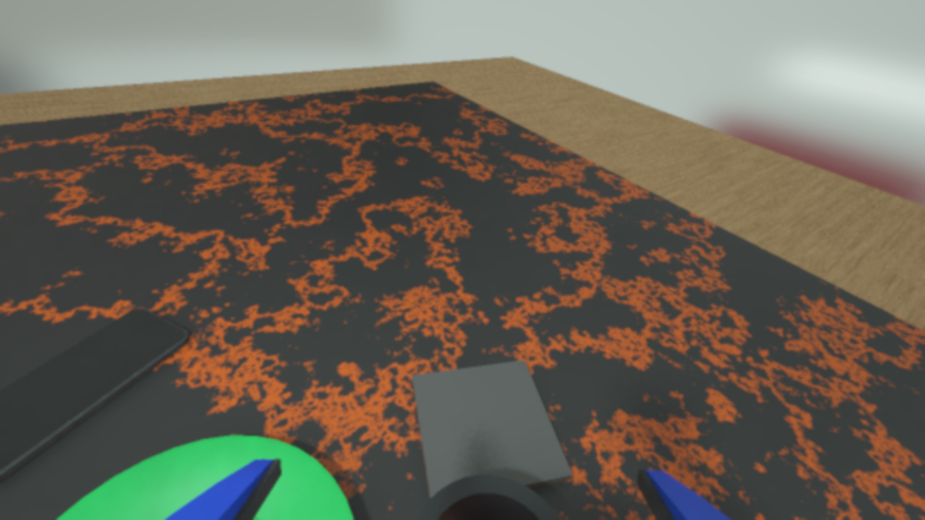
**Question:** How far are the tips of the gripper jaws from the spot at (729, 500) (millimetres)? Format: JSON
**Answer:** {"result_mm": 297}

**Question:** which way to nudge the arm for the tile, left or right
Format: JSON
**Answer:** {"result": "right"}

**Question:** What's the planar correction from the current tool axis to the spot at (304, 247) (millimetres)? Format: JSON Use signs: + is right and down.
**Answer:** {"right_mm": -193, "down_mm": -1}

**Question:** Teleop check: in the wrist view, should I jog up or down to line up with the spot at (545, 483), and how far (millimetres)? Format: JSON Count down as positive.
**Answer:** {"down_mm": 136}

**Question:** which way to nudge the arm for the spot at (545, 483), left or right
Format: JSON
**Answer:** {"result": "right"}

